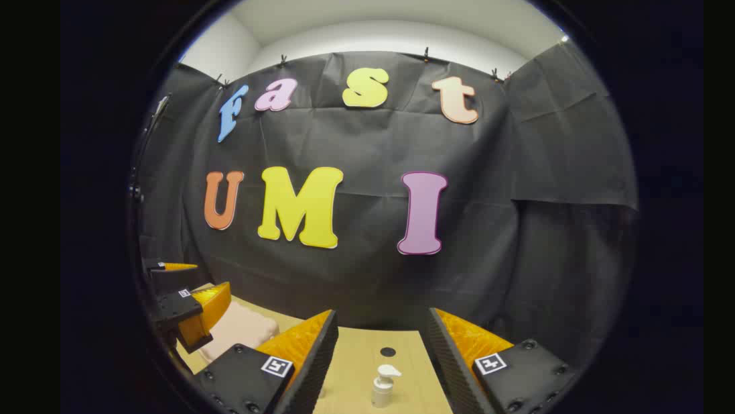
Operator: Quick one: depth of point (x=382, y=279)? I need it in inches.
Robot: 30.2 in
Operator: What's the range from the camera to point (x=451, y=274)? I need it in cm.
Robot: 75.7 cm
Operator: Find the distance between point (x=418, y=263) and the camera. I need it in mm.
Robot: 761 mm
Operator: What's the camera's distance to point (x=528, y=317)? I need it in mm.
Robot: 579 mm
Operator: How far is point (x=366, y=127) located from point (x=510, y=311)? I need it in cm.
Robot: 103.7 cm
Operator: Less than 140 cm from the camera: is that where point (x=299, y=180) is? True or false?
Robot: true
